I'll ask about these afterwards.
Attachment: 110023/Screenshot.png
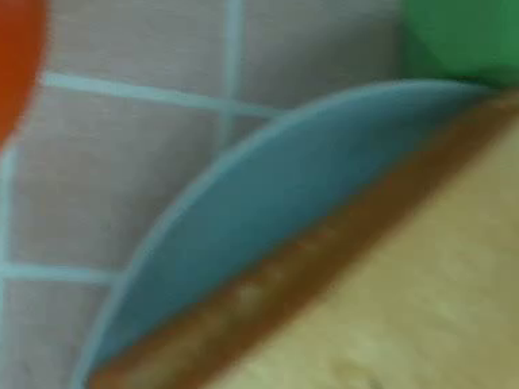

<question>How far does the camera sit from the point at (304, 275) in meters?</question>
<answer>0.240 metres</answer>
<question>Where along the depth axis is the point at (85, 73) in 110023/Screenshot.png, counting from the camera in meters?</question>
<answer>0.264 metres</answer>
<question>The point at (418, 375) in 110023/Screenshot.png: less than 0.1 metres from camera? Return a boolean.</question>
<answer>false</answer>
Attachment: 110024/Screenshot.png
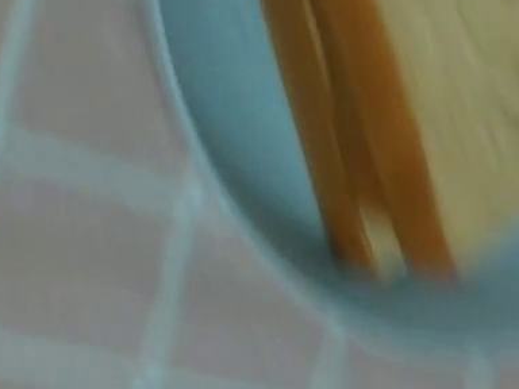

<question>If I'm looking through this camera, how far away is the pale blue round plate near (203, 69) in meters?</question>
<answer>0.269 metres</answer>
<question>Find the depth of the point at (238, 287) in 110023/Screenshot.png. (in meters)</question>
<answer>0.243 metres</answer>
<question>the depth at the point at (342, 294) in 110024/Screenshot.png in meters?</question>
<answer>0.295 metres</answer>
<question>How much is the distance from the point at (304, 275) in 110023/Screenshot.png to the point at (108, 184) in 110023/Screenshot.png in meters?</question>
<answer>0.052 metres</answer>
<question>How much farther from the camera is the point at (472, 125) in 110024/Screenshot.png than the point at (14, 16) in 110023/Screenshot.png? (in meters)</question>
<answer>0.090 metres</answer>
